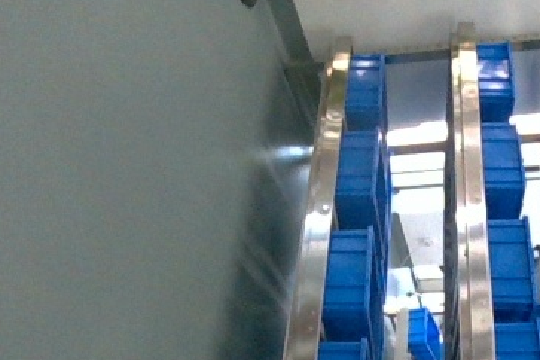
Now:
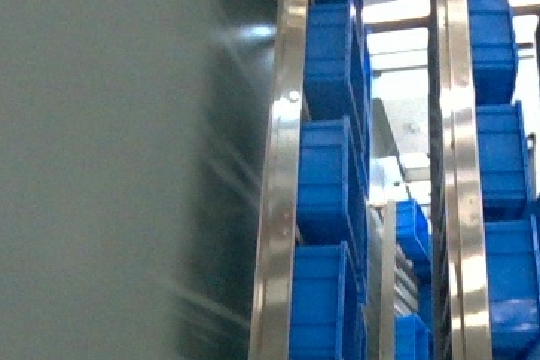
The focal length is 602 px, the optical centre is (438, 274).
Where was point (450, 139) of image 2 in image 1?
[464, 252]
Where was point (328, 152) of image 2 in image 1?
[353, 257]
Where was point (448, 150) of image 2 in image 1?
[462, 263]
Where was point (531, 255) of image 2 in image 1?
[537, 354]
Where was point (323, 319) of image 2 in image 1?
out of view
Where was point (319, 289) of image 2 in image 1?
out of view
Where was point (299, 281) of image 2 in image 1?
out of view
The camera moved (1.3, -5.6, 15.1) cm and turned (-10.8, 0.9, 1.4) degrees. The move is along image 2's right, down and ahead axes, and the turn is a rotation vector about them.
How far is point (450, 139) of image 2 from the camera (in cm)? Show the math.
In image 1: (464, 252)
Lens distortion: small
With the camera's turn undone = (464, 252) rotated by (10.8, -0.9, -1.4) degrees = (453, 136)
Disparity in x = 453 − 450 = 3 px, too small to triangulate
Depth by eye ≈ 178.1 cm
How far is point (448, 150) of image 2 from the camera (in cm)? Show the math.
In image 1: (462, 263)
Lens distortion: small
With the camera's turn undone = (462, 263) rotated by (10.8, -0.9, -1.4) degrees = (451, 147)
Disparity in x = 451 − 448 = 3 px, too small to triangulate
Depth by eye ≈ 176.4 cm
